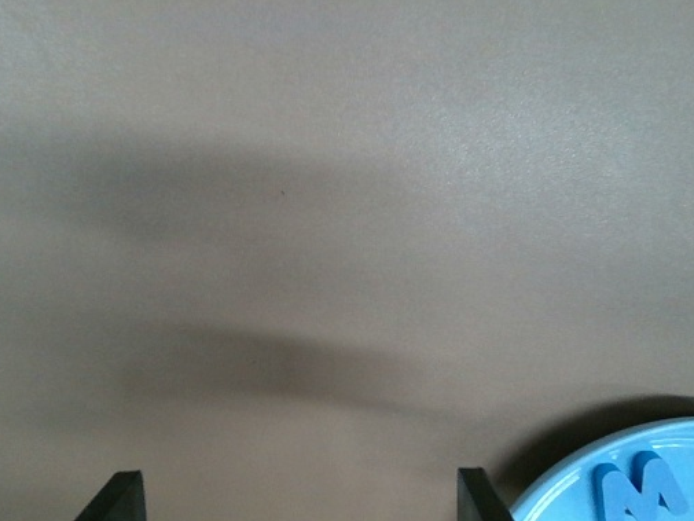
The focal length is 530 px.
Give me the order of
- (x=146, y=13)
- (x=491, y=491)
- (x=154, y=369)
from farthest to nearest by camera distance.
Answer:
(x=154, y=369)
(x=146, y=13)
(x=491, y=491)

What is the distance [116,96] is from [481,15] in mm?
150

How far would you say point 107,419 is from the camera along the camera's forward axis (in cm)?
24.5

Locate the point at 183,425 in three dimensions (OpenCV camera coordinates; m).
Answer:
(-0.077, 0.078, 0.245)

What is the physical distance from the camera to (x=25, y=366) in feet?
0.79

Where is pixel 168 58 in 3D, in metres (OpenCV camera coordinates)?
(-0.072, -0.081, 0.215)

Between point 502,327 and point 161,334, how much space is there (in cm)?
15.2

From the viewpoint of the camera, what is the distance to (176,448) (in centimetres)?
24.7

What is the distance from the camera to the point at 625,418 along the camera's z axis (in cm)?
24.2

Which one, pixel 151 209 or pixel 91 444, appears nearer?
pixel 151 209

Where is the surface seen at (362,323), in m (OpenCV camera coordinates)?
(0.007, 0.028, 0.235)

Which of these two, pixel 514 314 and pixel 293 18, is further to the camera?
pixel 514 314

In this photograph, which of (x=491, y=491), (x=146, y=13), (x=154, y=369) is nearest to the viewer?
(x=491, y=491)

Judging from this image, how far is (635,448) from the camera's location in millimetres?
236

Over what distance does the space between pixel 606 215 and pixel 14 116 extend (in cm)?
25.1

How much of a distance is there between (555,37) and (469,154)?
0.181 feet

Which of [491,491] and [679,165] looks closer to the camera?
[491,491]

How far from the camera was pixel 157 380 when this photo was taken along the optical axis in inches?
9.48

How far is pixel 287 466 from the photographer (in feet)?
0.81

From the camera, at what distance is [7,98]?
0.717 ft

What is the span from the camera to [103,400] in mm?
243

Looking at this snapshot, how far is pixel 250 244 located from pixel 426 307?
0.267 feet

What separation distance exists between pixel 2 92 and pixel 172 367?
136mm
